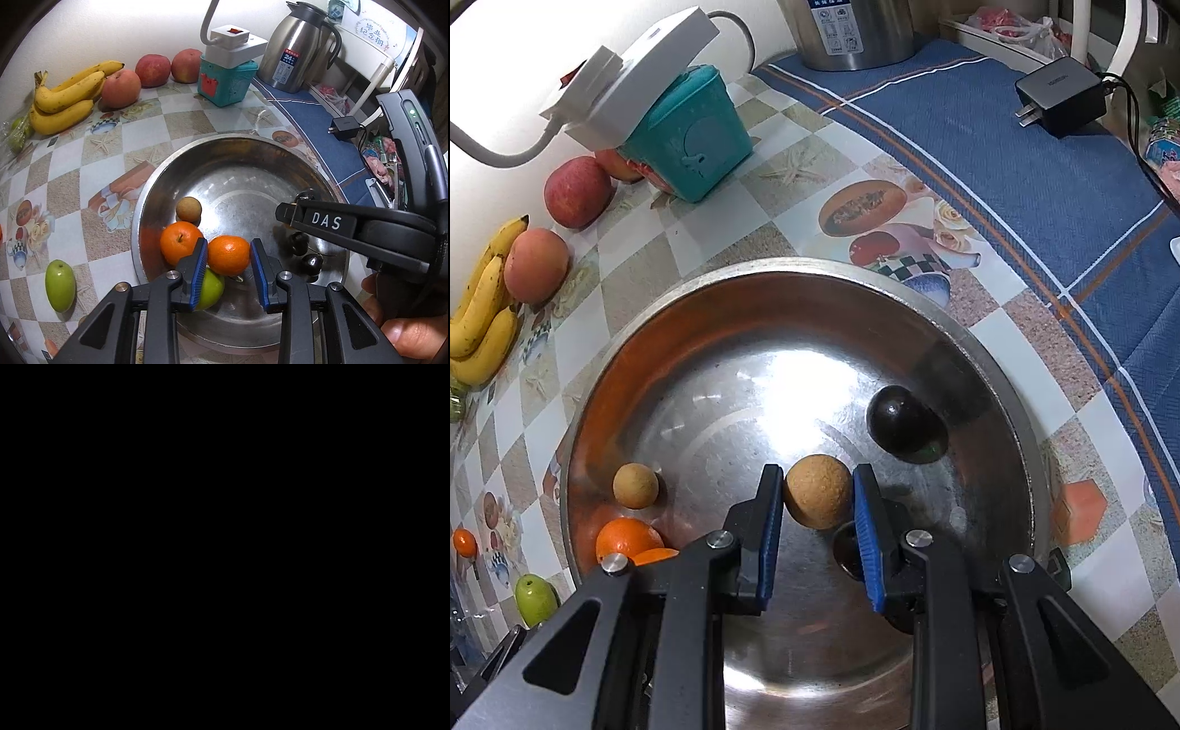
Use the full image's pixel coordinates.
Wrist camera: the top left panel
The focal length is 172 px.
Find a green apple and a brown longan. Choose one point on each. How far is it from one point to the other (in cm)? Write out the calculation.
Green apple: at (211, 288), depth ≈ 11.8 cm
Brown longan: at (189, 209), depth ≈ 15.8 cm
Offset across the image ≈ 6.3 cm
Depth offset = 15.8 − 11.8 = 4.0 cm
Total distance = √(offset across the image² + depth offset²) = √(6.3² + 4.0²) = 7.5 cm
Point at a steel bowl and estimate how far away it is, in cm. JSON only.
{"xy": [280, 148], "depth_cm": 20.6}
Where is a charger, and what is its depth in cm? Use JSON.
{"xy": [346, 127], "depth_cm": 29.5}
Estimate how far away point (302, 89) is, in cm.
41.5
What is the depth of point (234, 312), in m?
0.141
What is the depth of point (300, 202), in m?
0.094
